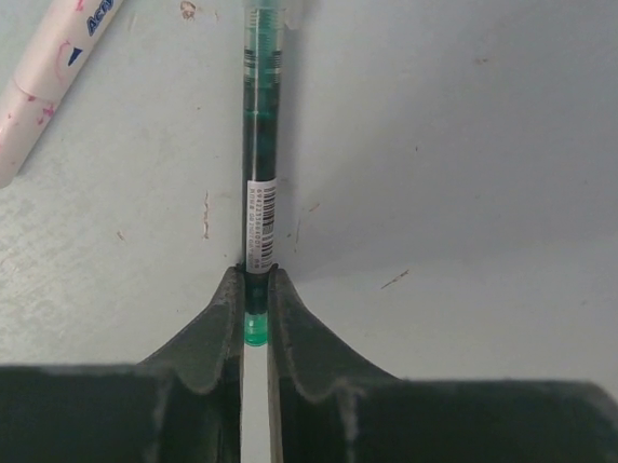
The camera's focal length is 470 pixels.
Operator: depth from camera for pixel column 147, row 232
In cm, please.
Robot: around 13.8 centimeters
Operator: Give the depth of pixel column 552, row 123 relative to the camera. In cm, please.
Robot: around 14.3 centimeters
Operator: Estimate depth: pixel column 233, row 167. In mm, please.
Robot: around 133 millimeters
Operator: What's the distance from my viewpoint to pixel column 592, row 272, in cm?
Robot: around 17.2 centimeters
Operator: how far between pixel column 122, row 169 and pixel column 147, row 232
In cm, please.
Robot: around 2.1 centimeters
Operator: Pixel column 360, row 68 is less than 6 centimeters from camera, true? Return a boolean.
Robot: false
